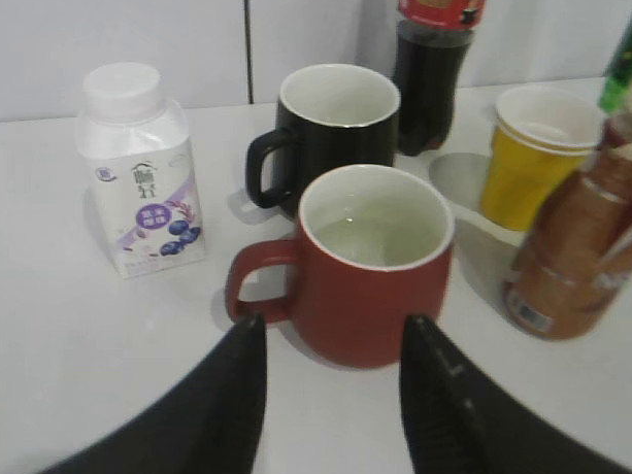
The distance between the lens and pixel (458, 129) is 457 millimetres.
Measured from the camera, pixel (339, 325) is 250 millimetres away.
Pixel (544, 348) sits 297 millimetres from the camera.
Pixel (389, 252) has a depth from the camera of 287 millimetres.
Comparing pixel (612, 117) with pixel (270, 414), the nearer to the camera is pixel (612, 117).
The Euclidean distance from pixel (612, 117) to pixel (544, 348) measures 137 millimetres.
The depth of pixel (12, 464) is 239 millimetres.
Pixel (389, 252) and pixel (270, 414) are 106 millimetres apart.
